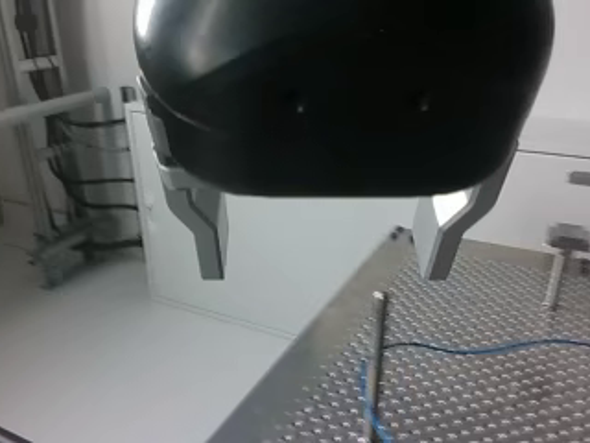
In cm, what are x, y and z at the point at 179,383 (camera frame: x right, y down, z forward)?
(-32.8, 45.9, 157.6)

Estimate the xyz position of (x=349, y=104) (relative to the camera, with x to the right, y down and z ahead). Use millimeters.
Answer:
(8, -18, 88)

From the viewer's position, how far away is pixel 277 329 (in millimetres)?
1769

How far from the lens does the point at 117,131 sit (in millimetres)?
2024

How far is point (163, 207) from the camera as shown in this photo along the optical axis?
1.799 m

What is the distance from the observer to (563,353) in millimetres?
621

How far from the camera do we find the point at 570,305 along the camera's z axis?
2.338 ft

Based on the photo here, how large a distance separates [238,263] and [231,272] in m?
0.051

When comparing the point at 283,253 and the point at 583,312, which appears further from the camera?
the point at 283,253

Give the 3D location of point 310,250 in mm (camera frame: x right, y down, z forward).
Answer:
(45, 82, 1598)

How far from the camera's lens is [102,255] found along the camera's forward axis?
2.273 m

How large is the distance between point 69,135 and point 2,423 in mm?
1048

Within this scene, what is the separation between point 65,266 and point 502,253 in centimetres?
179.9

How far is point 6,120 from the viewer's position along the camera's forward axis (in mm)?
1782

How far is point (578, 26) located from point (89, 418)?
5.038 ft

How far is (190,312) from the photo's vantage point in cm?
191.1

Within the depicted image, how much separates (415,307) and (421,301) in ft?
0.055

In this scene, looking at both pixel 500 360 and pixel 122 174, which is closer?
pixel 500 360

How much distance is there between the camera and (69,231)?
2137 millimetres

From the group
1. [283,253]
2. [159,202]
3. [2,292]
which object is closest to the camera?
[283,253]

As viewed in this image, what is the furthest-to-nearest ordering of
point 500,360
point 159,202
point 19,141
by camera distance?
point 19,141
point 159,202
point 500,360

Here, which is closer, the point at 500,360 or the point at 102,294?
the point at 500,360

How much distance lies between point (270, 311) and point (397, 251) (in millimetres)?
962
